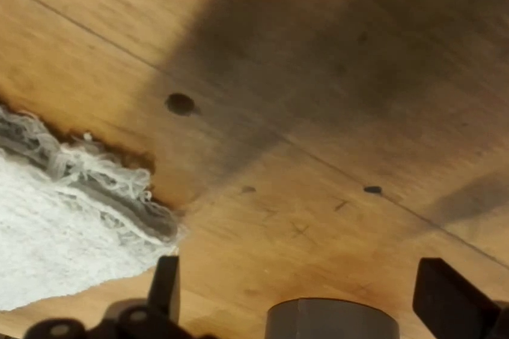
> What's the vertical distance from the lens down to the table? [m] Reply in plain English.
The lens's height over the table is 0.103 metres.
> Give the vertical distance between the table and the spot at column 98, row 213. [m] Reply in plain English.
The spot at column 98, row 213 is 0.018 metres above the table.
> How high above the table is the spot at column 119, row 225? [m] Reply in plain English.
Relative to the table, the height of the spot at column 119, row 225 is 0.018 metres.
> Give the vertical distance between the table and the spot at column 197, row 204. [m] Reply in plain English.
Relative to the table, the height of the spot at column 197, row 204 is 0.000 metres.
